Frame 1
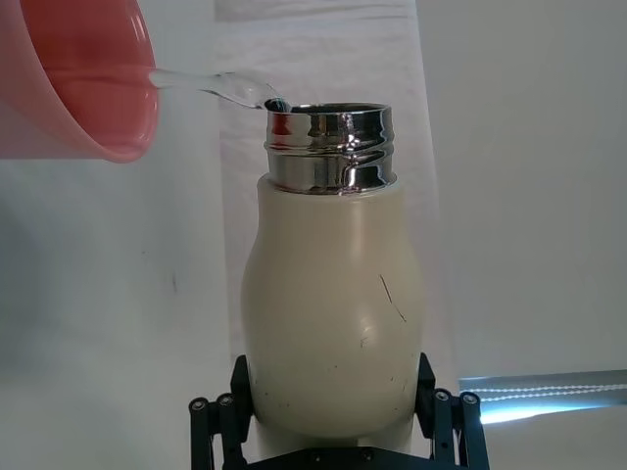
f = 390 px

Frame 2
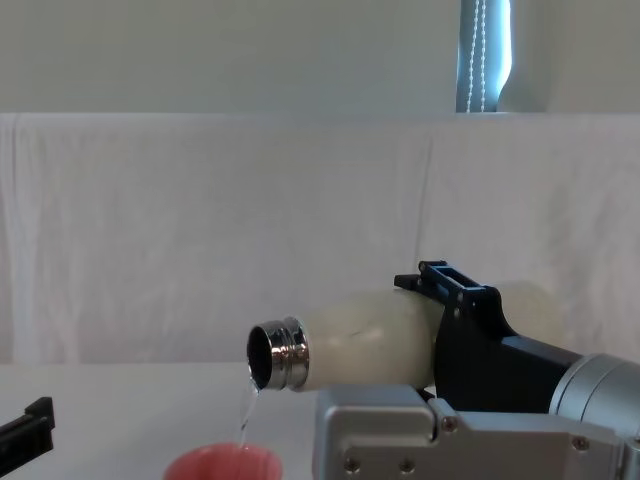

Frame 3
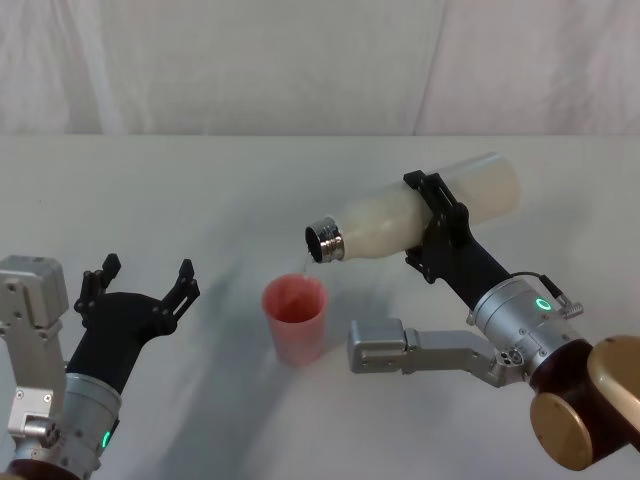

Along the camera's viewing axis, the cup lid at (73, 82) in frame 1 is 13.9 cm out.
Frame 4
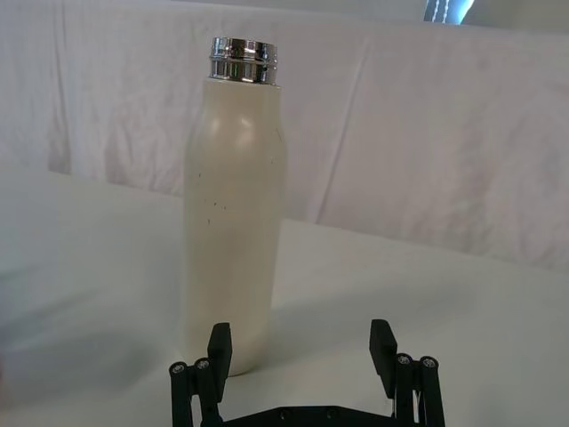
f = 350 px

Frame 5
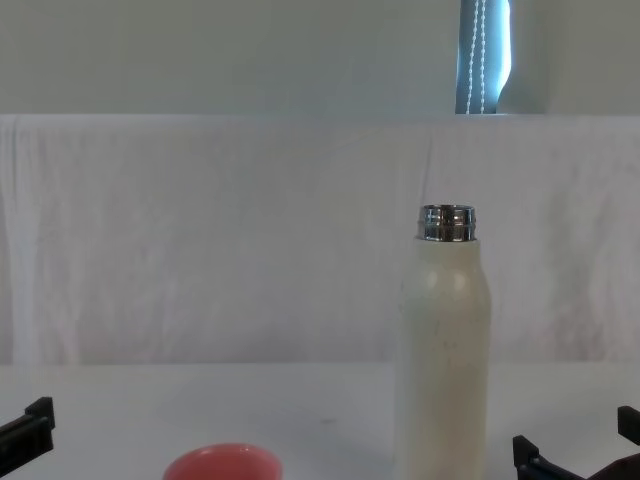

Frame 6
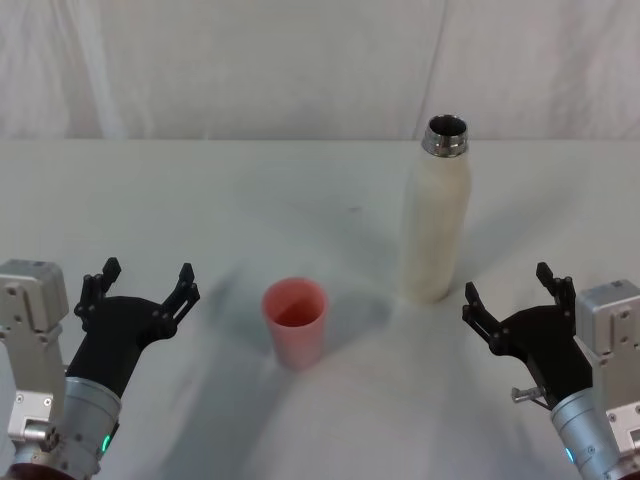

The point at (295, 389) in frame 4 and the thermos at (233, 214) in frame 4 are 14.0 cm apart.
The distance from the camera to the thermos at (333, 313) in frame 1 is 12.2 cm.
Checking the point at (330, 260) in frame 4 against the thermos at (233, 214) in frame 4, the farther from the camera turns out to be the point at (330, 260) in frame 4.
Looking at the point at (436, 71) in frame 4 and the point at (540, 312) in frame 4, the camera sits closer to the point at (540, 312) in frame 4.
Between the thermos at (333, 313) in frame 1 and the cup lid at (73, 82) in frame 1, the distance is 12.4 cm.
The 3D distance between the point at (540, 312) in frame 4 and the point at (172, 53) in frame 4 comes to 63.7 cm.
